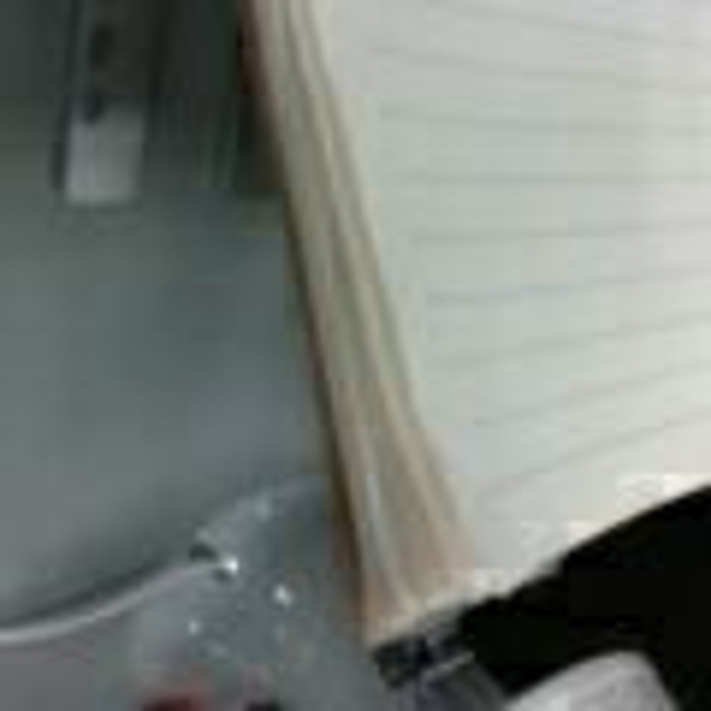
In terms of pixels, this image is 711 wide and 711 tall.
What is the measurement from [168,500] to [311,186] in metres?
0.261

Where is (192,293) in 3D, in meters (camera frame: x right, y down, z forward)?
(-0.063, -0.030, 0.296)

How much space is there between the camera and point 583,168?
137 millimetres

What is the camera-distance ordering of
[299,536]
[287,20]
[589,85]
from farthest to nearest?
[299,536], [589,85], [287,20]

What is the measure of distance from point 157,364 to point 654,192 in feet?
0.653

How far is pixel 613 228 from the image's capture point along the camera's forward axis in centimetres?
14.0

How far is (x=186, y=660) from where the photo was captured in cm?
40.4

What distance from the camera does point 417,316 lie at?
4.27 inches

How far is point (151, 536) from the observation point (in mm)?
351

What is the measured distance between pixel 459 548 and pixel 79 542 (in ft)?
0.846

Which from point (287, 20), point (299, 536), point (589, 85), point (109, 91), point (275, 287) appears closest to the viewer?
point (287, 20)

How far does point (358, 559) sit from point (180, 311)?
20.5 centimetres

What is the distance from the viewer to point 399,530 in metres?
0.104

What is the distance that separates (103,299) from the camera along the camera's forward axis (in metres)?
0.278

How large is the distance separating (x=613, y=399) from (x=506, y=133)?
42 mm

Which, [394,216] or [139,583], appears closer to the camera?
[394,216]

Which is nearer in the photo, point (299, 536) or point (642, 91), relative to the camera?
point (642, 91)

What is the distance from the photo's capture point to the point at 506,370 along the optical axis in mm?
119

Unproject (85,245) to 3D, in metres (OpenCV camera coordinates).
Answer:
(-0.087, -0.040, 0.265)

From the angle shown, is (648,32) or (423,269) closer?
(423,269)

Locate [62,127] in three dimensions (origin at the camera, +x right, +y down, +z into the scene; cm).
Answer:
(-8.5, -6.8, 24.0)

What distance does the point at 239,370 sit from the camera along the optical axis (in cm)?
33.0

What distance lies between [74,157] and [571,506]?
182 millimetres
